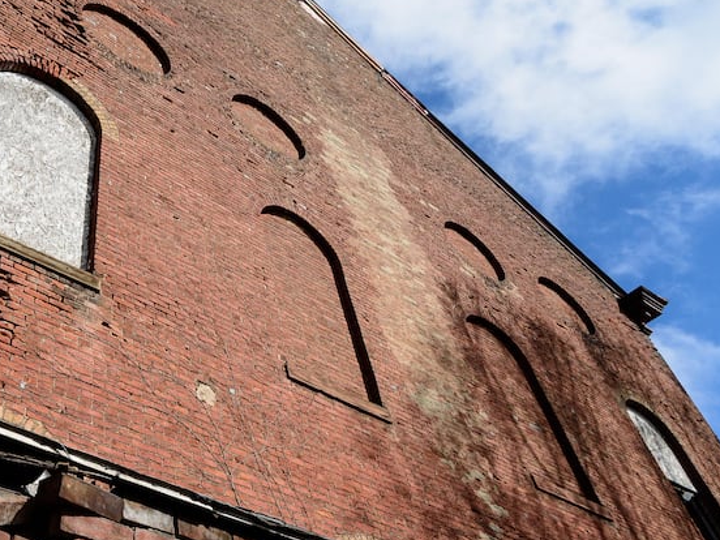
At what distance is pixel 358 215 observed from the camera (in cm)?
817

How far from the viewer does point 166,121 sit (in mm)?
6692

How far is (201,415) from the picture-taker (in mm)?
4535

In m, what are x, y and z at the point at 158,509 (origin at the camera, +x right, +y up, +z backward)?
(-0.63, -0.76, -2.45)

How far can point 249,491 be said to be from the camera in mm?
4374

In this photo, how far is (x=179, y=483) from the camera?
13.1 feet

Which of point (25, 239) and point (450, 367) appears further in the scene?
point (450, 367)

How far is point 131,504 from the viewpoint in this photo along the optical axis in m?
2.40

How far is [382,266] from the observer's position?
7.80m

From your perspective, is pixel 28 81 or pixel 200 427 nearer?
pixel 200 427

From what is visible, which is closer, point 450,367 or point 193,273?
point 193,273

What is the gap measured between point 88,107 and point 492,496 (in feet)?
13.8

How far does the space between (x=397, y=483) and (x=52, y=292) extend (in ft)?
8.71

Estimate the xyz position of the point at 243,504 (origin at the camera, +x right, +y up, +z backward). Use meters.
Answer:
(-0.63, -1.27, -4.33)

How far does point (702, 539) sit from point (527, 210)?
5004mm

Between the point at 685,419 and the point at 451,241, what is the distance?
4.17 metres

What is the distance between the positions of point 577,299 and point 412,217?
3367mm

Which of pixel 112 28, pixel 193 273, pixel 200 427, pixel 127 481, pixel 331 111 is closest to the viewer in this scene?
pixel 127 481

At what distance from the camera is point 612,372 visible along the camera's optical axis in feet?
35.5

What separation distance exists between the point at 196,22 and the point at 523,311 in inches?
188

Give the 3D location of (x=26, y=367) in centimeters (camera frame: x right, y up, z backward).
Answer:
(-164, -47, -376)

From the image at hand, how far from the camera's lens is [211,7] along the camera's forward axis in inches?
359

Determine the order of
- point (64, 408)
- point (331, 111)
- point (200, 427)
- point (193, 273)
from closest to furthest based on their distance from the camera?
point (64, 408), point (200, 427), point (193, 273), point (331, 111)
